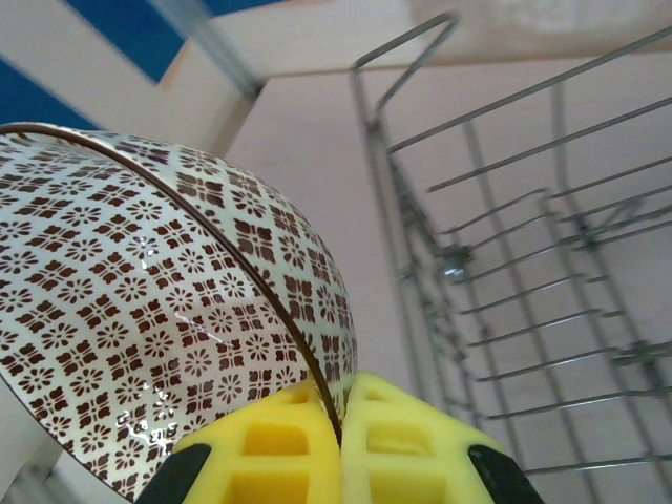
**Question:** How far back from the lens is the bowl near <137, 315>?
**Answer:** 5.6 inches

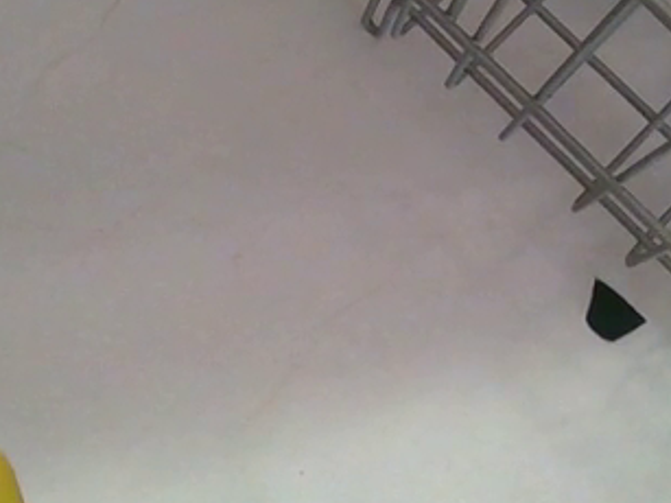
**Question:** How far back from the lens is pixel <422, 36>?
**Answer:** 14.7 inches

